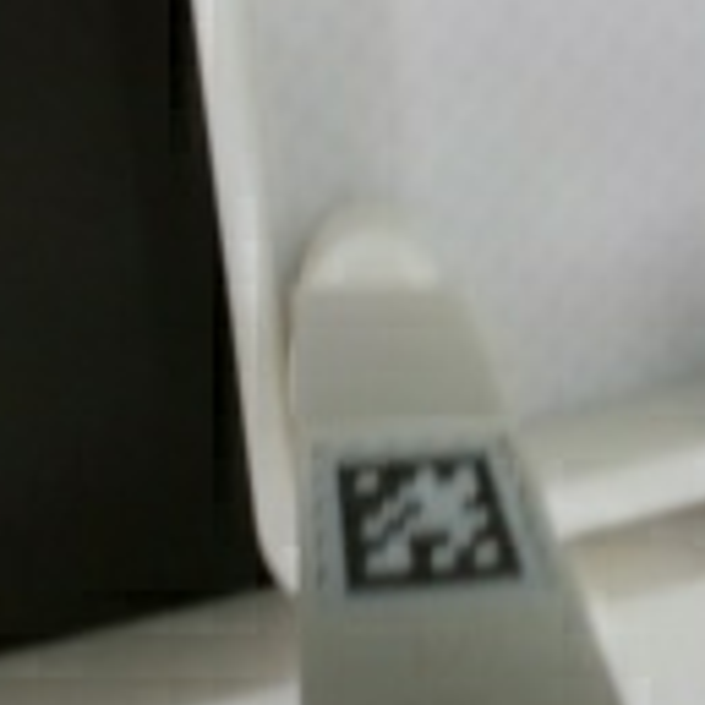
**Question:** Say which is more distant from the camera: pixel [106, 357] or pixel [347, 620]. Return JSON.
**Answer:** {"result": "pixel [106, 357]"}

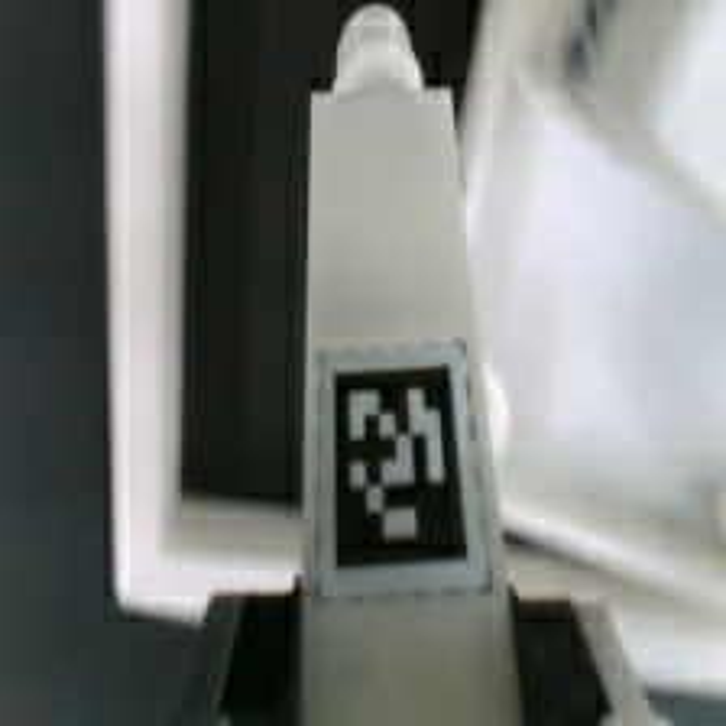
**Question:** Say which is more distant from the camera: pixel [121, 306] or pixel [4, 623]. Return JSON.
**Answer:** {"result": "pixel [4, 623]"}

